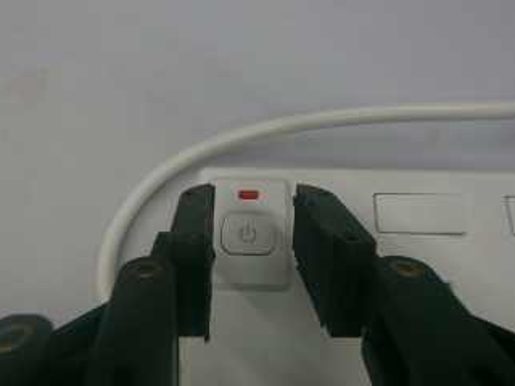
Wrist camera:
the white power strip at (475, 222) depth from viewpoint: 11.7 cm
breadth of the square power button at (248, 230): 1.8 cm
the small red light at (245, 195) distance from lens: 12.2 cm
